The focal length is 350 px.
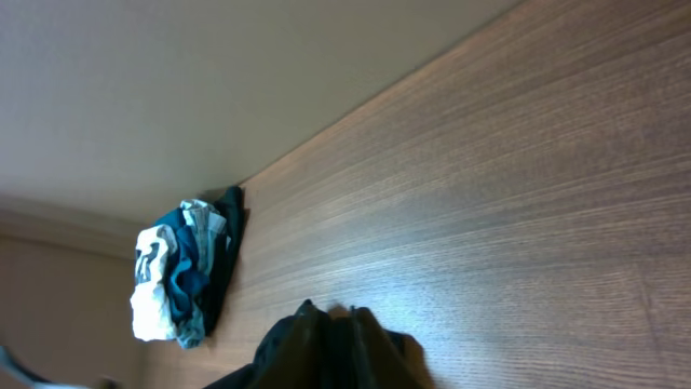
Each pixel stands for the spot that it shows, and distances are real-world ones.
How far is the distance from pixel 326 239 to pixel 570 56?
353 millimetres

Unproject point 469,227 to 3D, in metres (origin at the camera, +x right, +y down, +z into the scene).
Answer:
(0.125, 0.033, 0.343)

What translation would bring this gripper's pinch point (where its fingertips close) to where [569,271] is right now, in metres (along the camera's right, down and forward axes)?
(0.176, 0.026, 0.174)

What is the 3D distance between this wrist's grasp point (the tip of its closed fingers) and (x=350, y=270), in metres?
0.36

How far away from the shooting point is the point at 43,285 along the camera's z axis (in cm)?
88.1

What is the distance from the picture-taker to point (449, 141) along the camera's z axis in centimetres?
39.1

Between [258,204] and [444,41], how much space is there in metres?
0.45

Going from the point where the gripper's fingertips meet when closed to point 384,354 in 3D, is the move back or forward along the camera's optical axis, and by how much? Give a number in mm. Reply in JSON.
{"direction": "back", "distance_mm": 30}

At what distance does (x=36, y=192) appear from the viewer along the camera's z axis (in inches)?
32.15

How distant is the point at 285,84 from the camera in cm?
48.6

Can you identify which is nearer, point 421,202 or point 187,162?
point 421,202

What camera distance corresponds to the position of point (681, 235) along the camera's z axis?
0.23 meters

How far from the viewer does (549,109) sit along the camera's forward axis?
1.041ft

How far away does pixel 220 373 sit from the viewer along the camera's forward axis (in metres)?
0.61

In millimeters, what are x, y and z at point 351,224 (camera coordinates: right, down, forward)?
(12, 41, 472)

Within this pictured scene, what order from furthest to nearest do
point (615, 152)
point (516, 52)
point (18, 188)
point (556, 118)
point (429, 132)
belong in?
point (18, 188), point (429, 132), point (516, 52), point (556, 118), point (615, 152)

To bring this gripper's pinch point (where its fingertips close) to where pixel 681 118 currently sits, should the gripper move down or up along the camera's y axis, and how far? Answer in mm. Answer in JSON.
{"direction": "up", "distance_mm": 88}

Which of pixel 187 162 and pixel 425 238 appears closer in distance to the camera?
pixel 425 238

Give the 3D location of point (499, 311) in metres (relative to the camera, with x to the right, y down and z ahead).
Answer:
(0.135, 0.101, 0.299)

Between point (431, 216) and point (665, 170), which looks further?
point (431, 216)

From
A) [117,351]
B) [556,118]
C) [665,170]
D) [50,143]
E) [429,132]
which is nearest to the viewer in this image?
[665,170]

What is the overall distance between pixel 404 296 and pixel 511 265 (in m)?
0.12

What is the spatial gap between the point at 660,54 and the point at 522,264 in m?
0.19

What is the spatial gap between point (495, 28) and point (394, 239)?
0.861 ft

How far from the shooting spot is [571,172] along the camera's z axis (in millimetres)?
289

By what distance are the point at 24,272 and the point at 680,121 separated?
48.36 inches

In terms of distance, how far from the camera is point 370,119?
1.664 ft
